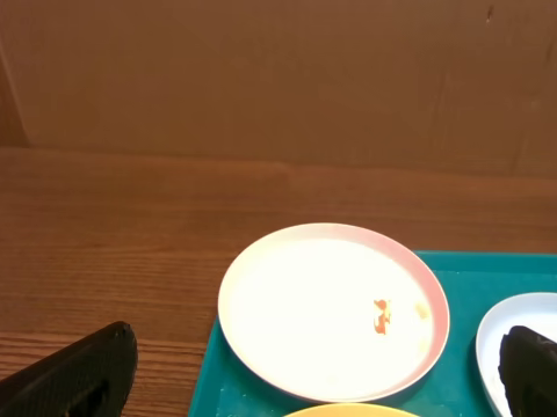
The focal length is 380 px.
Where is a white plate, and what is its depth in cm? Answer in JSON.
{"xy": [332, 301], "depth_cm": 33.1}
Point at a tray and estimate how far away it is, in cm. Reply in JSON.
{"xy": [482, 277], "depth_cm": 38.5}
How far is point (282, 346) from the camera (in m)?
0.290
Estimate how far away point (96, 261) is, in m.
0.377
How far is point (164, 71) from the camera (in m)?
0.557
